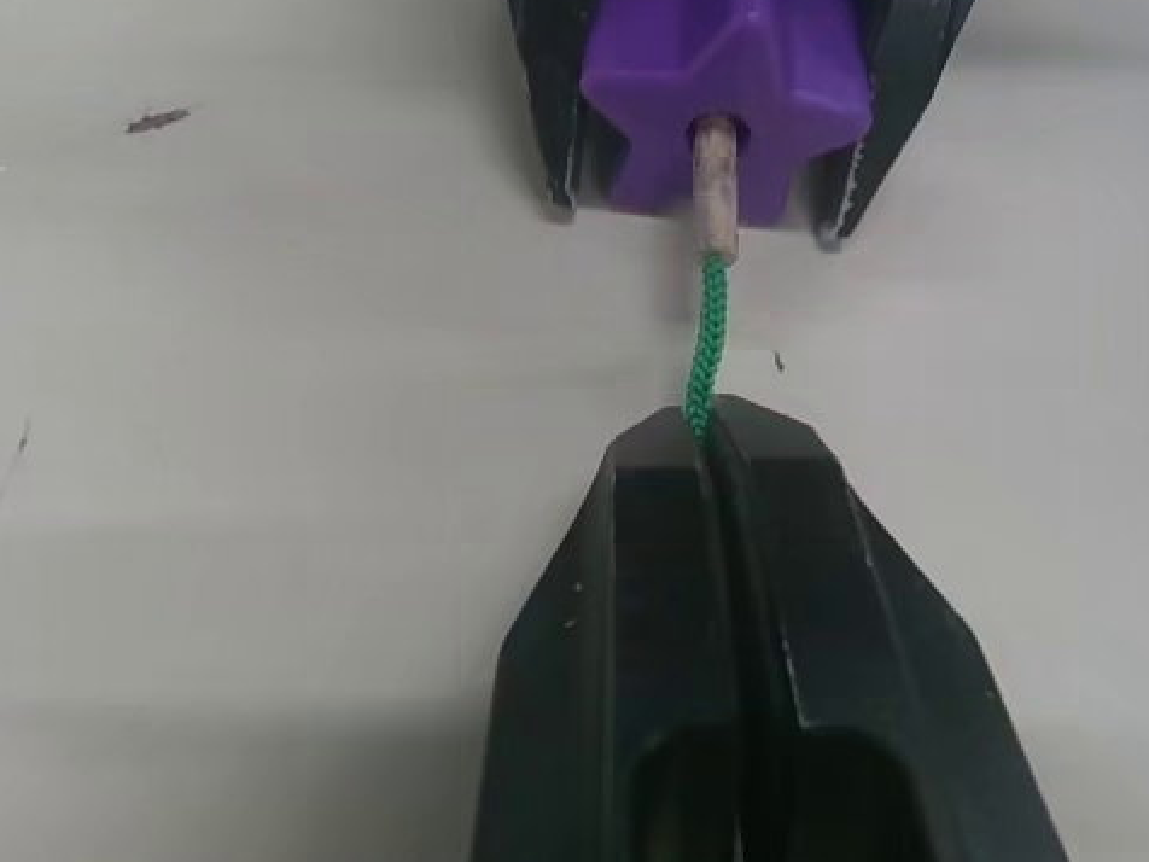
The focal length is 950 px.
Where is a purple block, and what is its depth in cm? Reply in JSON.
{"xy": [730, 71], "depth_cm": 9.5}
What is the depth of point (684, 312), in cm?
10.6
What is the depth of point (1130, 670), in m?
0.088
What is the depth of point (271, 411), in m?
0.096
